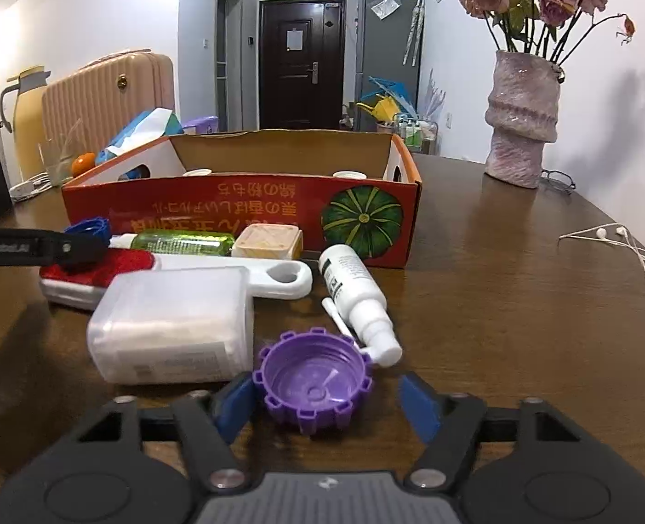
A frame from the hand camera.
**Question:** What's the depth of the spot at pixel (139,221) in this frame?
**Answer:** About 269 millimeters

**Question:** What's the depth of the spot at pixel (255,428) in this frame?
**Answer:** About 142 millimeters

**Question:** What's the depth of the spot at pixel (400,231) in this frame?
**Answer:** About 252 millimeters

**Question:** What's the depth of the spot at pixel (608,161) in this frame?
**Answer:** About 467 millimeters

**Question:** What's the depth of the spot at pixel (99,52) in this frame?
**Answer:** About 2198 millimeters

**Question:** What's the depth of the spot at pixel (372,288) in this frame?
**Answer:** About 196 millimeters

